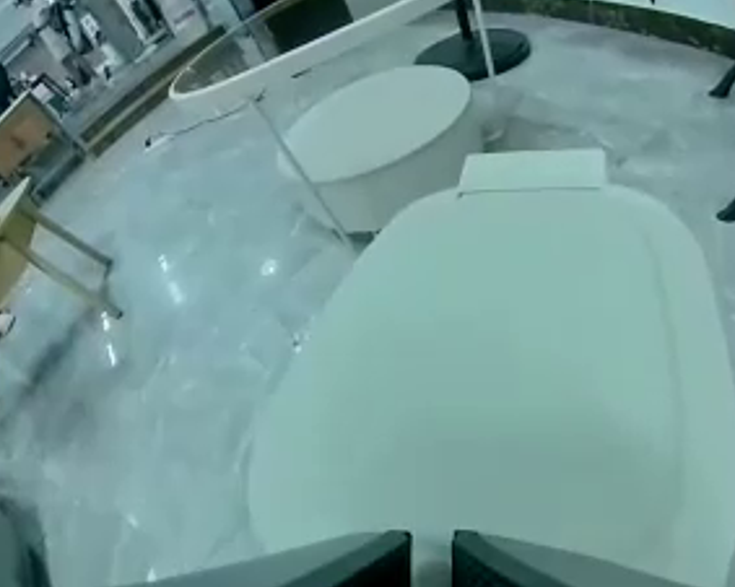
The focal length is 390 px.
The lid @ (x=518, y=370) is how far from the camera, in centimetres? roughly 15.9 cm
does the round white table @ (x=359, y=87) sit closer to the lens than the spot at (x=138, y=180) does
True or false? true
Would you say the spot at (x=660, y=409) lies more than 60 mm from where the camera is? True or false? true
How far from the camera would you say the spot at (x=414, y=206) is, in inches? roughly 10.7 in
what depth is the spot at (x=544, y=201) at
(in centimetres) roughly 22.6 cm
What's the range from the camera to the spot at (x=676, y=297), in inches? roughly 5.9 in
